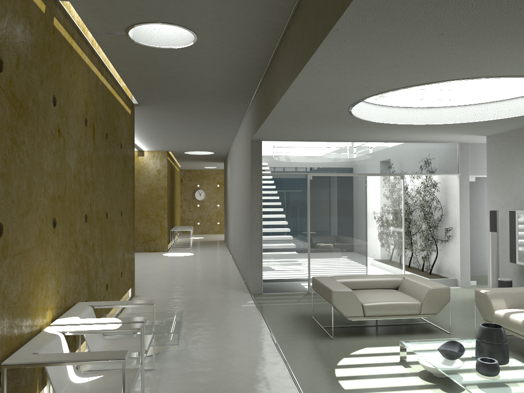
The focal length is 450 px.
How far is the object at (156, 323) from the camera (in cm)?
486.2
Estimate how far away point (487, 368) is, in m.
3.634
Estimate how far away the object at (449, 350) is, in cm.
406.1
